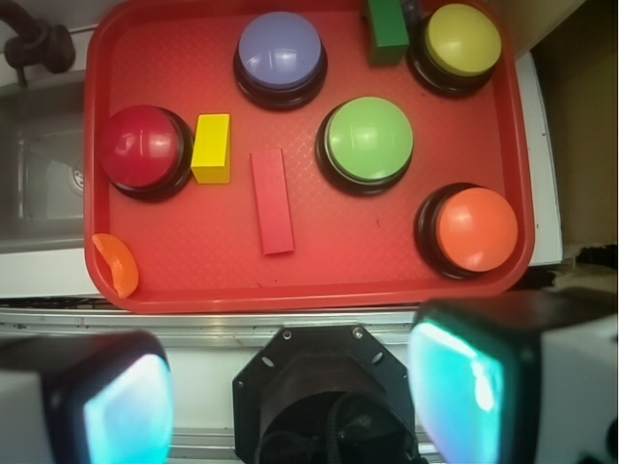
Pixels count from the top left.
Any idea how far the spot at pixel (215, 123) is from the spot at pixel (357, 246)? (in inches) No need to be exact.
Approximately 7 inches.

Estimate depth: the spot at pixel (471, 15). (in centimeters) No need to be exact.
Depth: 28 centimeters.

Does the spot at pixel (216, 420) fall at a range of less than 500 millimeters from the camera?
Yes.

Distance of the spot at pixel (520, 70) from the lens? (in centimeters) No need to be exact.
32 centimeters or so.

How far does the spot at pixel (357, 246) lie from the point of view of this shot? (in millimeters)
297 millimeters.

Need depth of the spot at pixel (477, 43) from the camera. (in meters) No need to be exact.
Around 0.28 meters.

